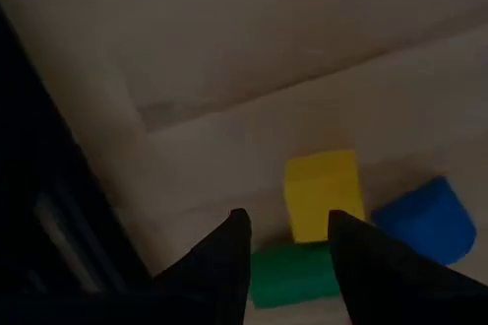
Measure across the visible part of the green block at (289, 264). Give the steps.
Real size: about 2.8 cm
Opposite edges: (286, 243), (296, 302)
Size in pixels = sqrt((296 - 286)^2 + (302 - 243)^2) = 60 px
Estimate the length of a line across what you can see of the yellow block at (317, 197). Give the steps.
Real size: about 3.1 cm
Opposite edges: (285, 203), (361, 189)
Size in pixels = sqrt((361 - 285)^2 + (203 - 189)^2) = 77 px
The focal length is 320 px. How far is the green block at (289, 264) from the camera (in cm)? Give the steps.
Depth = focal length * real size / size in pixels = 320 * 2.8 / 60 = 14.9 cm
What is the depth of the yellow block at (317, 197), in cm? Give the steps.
Depth = focal length * real size / size in pixels = 320 * 3.1 / 77 = 12.9 cm
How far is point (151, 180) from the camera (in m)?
0.177
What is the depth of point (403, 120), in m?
0.143
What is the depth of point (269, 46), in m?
0.140
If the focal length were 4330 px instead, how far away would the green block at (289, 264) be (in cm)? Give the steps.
Depth = focal length * real size / size in pixels = 4330 * 2.8 / 60 = 202.1 cm
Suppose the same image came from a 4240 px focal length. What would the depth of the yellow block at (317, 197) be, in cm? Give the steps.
Depth = focal length * real size / size in pixels = 4240 * 3.1 / 77 = 170.7 cm
